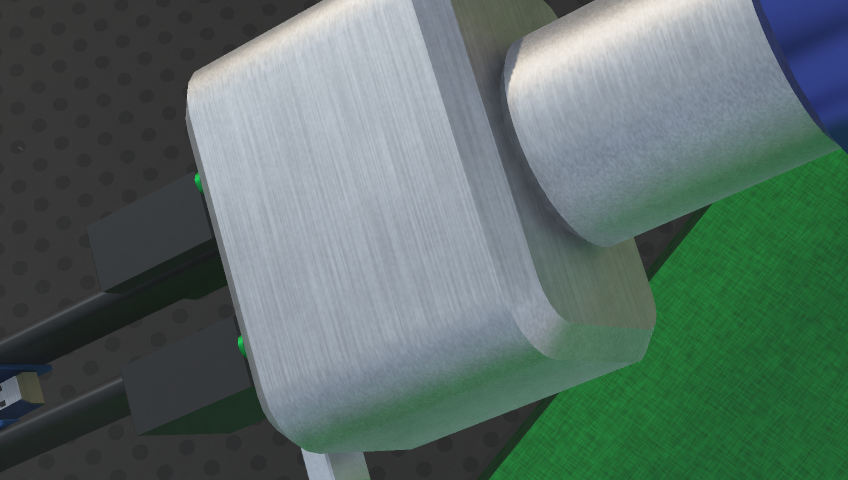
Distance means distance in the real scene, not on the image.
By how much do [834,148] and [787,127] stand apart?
0.013 m

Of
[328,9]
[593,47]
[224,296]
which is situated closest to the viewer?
[593,47]

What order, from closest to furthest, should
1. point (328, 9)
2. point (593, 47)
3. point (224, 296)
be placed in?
point (593, 47)
point (328, 9)
point (224, 296)

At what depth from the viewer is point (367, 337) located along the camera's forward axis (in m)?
0.299

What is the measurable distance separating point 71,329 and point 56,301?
0.226 meters

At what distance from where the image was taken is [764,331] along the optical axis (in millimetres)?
1510

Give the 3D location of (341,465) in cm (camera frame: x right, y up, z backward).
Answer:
(-1.6, -4.4, -33.1)

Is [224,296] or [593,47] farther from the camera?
[224,296]

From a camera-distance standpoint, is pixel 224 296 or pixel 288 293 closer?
pixel 288 293

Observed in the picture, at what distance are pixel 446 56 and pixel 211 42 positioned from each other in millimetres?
341

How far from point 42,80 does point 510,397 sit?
1.153 ft

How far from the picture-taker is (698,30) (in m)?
0.279

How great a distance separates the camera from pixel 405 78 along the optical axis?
299 millimetres

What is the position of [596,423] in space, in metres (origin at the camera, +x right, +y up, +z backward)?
(0.152, -0.162, -1.478)

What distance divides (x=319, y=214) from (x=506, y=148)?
0.121ft

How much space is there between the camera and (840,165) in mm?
1571

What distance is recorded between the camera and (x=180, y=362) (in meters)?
0.338

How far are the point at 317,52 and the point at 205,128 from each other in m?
0.029

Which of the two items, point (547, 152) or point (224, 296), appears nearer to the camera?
point (547, 152)

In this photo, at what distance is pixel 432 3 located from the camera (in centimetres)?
30.0

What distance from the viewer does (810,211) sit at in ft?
5.098

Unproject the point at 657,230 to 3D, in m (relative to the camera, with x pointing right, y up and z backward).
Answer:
(0.083, 0.003, -0.598)

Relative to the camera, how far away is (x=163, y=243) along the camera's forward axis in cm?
34.3
